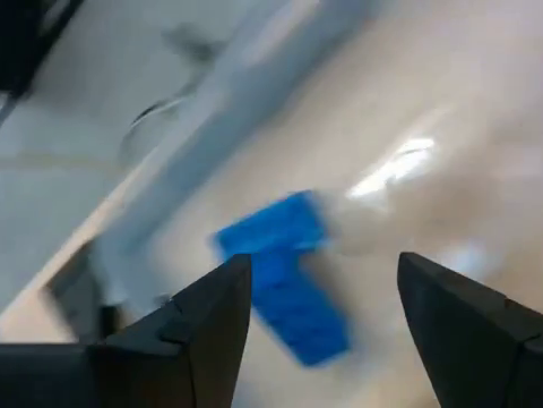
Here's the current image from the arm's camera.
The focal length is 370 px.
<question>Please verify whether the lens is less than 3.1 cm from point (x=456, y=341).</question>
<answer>Nope</answer>
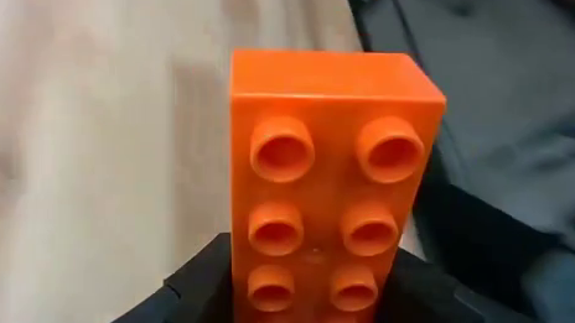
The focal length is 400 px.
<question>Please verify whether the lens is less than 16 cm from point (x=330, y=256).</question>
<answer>Yep</answer>
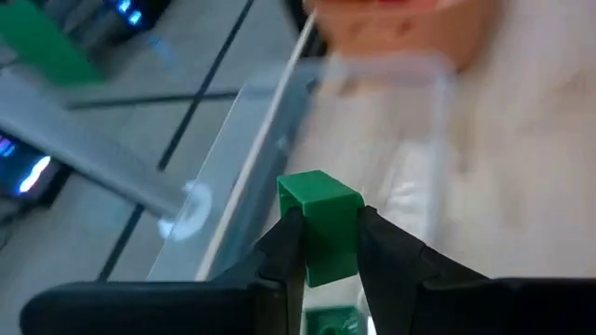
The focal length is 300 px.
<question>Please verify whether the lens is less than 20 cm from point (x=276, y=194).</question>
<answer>Nope</answer>
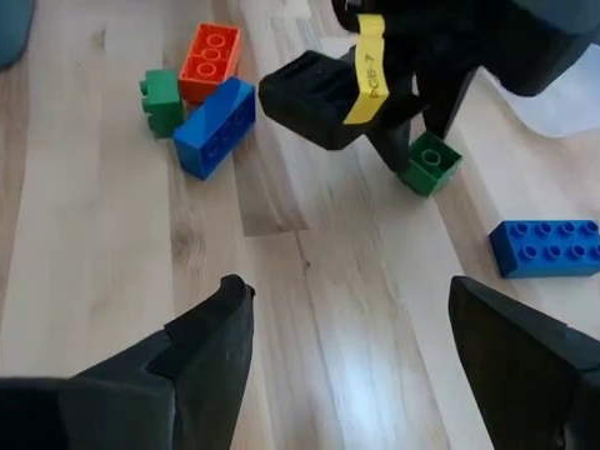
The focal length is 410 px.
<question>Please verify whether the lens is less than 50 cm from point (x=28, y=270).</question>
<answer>Yep</answer>
